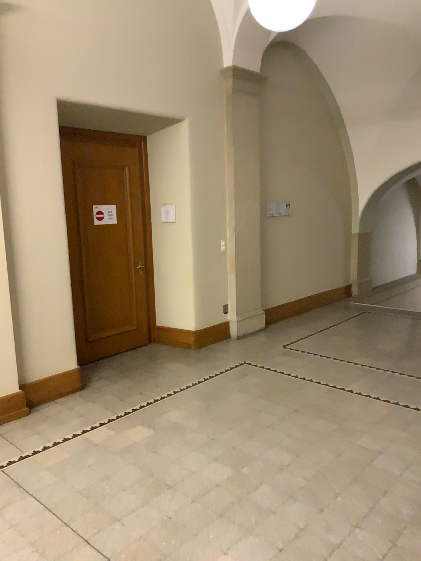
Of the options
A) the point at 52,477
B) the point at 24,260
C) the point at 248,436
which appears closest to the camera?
the point at 52,477

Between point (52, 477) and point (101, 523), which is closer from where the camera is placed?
point (101, 523)

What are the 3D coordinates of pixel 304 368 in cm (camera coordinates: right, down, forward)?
(98, 97, 478)

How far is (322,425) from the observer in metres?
3.55

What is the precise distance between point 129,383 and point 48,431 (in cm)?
107

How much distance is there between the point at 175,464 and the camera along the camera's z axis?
10.1 ft

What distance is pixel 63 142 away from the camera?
15.4 ft

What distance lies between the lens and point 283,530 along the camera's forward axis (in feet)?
8.00

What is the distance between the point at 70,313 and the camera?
438 centimetres

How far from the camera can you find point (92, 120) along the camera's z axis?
15.3 ft

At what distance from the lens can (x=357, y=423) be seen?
3.56m

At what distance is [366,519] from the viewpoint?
2.51 meters

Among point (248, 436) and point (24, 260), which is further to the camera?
point (24, 260)

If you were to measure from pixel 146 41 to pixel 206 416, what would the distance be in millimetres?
3700

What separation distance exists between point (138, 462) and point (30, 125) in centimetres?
280

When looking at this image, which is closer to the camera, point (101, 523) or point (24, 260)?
point (101, 523)

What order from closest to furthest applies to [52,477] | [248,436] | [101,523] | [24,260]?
[101,523]
[52,477]
[248,436]
[24,260]

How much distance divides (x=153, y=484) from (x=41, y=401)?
1664 mm

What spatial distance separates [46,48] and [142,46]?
1116 millimetres

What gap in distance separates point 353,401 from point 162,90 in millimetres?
3572

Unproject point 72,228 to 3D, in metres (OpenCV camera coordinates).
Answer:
(-1.43, -0.49, 4.85)

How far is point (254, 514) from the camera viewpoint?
8.41 feet

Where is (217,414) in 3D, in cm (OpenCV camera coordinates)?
(6, 114, 380)
